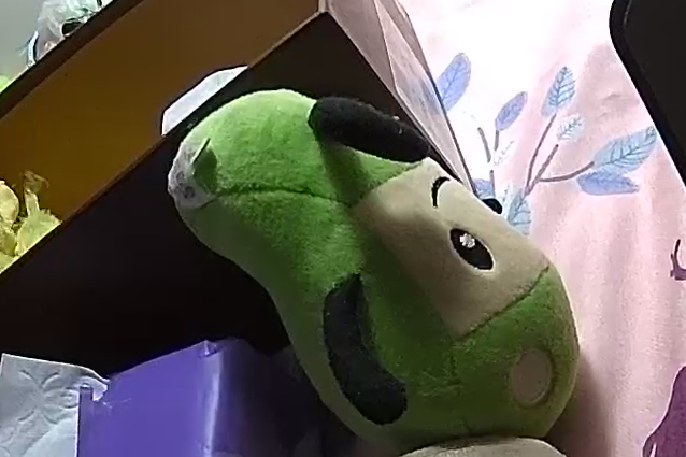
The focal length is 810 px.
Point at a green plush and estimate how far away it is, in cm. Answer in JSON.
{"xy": [425, 318], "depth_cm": 20.4}
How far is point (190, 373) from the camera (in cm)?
25.5
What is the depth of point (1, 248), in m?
0.455
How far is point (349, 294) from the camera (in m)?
0.202
